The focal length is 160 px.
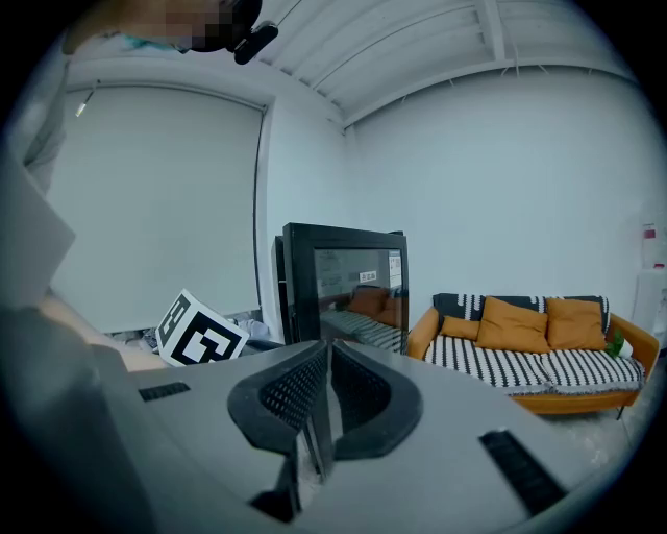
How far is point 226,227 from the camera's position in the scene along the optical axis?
41.27 inches

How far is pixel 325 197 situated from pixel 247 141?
0.921 metres

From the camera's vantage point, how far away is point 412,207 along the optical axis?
4.407 feet

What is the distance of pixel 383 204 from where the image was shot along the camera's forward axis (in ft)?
5.051

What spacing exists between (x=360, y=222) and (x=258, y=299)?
130.7cm

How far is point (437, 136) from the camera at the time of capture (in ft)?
3.489

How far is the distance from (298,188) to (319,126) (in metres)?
0.916

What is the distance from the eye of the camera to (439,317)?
3.674 feet

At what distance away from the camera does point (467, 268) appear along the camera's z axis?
1.056 meters

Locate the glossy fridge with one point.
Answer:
(349, 283)

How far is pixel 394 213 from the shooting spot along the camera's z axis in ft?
4.817

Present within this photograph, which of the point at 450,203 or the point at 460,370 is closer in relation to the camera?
the point at 460,370

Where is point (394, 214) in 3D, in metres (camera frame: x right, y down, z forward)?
(0.584, -0.503, 1.469)

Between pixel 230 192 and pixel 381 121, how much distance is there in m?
1.796

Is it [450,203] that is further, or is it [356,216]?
[356,216]

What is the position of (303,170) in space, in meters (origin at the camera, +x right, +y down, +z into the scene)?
(-0.289, -0.857, 1.287)

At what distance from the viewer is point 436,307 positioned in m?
1.170

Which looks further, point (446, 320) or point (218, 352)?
point (446, 320)
